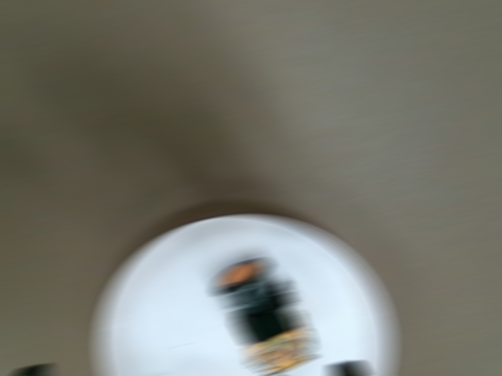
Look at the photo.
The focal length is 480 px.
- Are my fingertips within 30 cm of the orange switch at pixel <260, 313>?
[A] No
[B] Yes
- B
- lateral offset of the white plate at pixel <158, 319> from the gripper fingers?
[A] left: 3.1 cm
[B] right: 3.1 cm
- A
